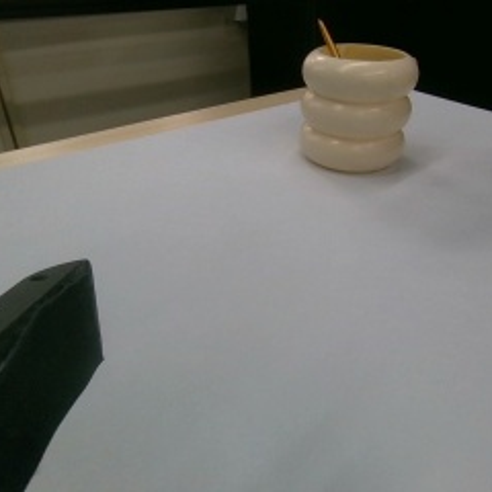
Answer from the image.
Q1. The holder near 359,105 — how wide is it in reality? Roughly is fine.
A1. Roughly 97 millimeters.

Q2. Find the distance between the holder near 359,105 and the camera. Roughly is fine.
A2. Roughly 380 millimeters.

